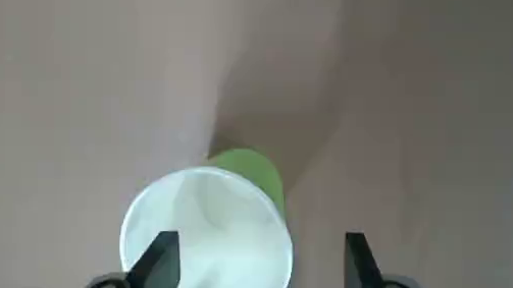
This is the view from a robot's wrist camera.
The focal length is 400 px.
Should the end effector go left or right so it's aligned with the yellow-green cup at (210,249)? left
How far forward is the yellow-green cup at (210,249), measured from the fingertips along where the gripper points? 0.063 meters
